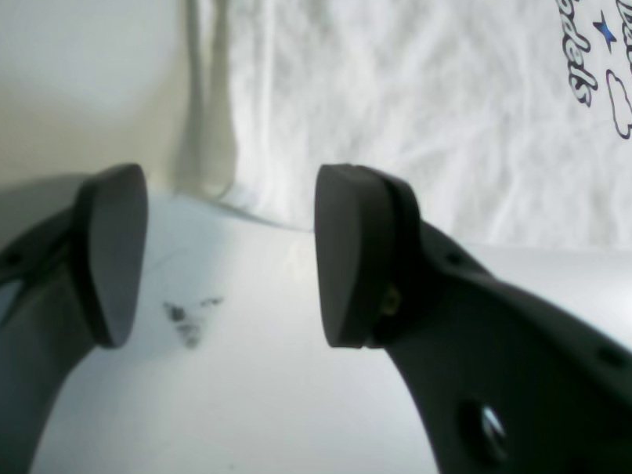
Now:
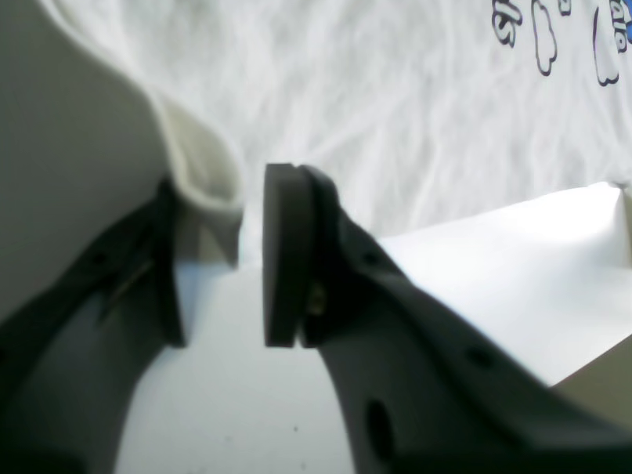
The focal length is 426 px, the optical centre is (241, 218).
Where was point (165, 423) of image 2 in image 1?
[310, 459]
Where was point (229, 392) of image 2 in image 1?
[358, 444]
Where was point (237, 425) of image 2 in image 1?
out of view
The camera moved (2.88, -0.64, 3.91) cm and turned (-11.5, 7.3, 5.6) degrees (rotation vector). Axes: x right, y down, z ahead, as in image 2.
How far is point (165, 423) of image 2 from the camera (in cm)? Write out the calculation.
In image 1: (310, 459)
Lens distortion: small
With the camera's turn undone = (310, 459) rotated by (11.5, -7.3, -5.6) degrees = (269, 350)
Shift in x = 269 − 165 = 104 px
Pixels from centre = 269 − 241 = 28 px
Depth = (focal length × move right − pixels from centre × move ahead) ÷ shift = (426 × 2.88 − 28 × 3.91) ÷ 104 = (1226.88 − 109.48) ÷ 104 = 1117.4 ÷ 104 = 10.7 cm
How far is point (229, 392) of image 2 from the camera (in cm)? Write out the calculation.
In image 1: (358, 444)
Lens distortion: small
With the camera's turn undone = (358, 444) rotated by (11.5, -7.3, -5.6) degrees = (310, 331)
Shift in x = 310 − 229 = 81 px
Pixels from centre = 310 − 241 = 69 px
Depth = (focal length × move right − pixels from centre × move ahead) ÷ shift = (426 × 2.88 − 69 × 3.91) ÷ 81 = (1226.88 − 269.79) ÷ 81 = 957.09 ÷ 81 = 11.8 cm
